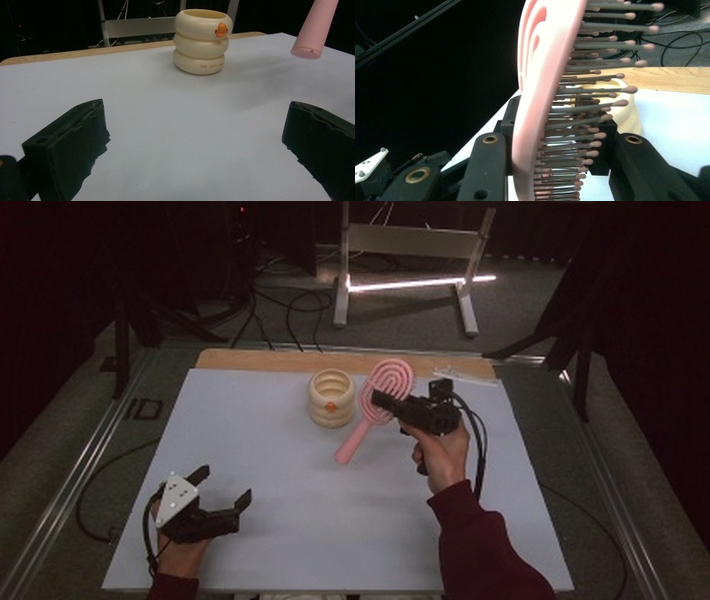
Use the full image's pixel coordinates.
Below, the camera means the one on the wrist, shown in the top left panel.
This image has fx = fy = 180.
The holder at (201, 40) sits 30.2 centimeters from the camera.
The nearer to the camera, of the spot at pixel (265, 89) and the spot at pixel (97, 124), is the spot at pixel (97, 124).
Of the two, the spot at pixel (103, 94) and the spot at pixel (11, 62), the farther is the spot at pixel (11, 62).
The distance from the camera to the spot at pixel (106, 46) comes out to 164.1 centimeters.
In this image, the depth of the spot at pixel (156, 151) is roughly 19.5 centimeters.
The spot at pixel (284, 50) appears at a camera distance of 48.6 centimeters.
